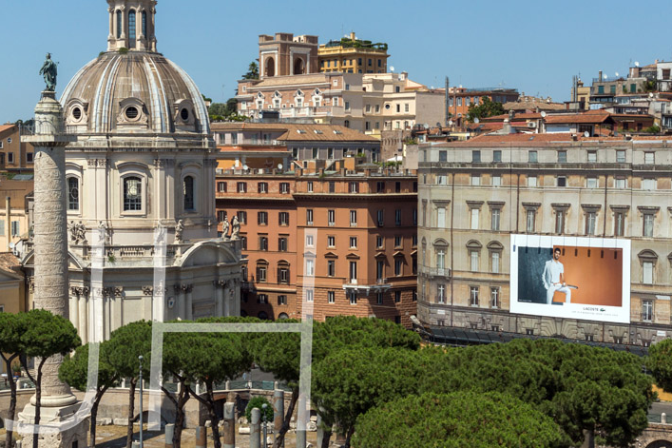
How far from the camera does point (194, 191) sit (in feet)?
223

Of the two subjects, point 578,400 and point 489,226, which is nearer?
point 578,400

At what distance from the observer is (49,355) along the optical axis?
4841 cm

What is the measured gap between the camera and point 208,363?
145ft

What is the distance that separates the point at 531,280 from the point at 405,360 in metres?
26.4

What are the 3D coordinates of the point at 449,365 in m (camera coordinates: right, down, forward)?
(3.64, 4.55, 42.12)

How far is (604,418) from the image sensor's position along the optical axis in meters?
40.6

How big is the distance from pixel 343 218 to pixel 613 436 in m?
36.1

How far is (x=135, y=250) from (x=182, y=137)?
6344 mm

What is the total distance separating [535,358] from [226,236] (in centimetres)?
3002

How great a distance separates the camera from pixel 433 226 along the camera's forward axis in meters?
71.3

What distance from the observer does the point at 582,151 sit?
217 feet

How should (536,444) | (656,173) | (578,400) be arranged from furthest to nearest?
1. (656,173)
2. (578,400)
3. (536,444)

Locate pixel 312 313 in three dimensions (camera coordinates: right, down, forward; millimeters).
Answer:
(-1389, 5221, 76408)

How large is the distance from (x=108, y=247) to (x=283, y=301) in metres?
16.4

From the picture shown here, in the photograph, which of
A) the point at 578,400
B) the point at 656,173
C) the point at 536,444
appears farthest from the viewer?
the point at 656,173

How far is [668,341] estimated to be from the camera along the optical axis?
146ft

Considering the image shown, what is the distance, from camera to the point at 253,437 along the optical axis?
5166cm

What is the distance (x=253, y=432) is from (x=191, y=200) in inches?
777

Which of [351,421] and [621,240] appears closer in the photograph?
[351,421]

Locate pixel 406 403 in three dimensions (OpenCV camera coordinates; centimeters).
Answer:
(196, 500, 3644)

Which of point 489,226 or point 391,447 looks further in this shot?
point 489,226

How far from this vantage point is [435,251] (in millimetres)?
71212
